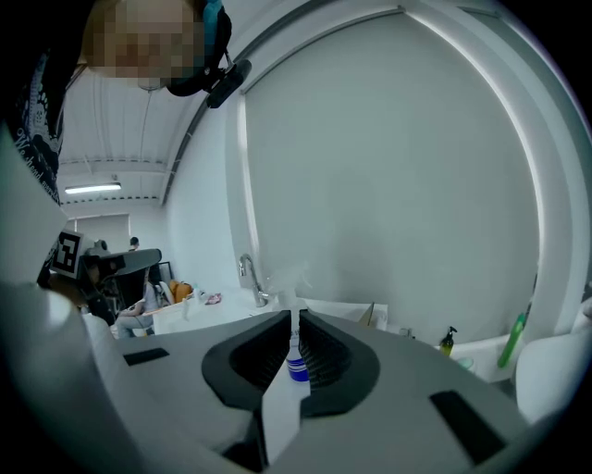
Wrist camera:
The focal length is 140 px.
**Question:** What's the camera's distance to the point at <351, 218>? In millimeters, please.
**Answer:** The camera is separated from the point at <351, 218> by 591 millimeters.

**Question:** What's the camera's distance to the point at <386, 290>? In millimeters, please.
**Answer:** The camera is separated from the point at <386, 290> by 523 millimeters.

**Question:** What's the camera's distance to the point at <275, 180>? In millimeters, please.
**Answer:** The camera is separated from the point at <275, 180> by 828 millimeters.

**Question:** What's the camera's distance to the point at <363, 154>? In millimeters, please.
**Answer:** The camera is separated from the point at <363, 154> by 528 millimeters.

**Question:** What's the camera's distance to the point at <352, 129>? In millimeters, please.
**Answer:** The camera is separated from the point at <352, 129> by 533 millimeters.

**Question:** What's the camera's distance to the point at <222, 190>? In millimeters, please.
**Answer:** The camera is separated from the point at <222, 190> by 862 millimeters.

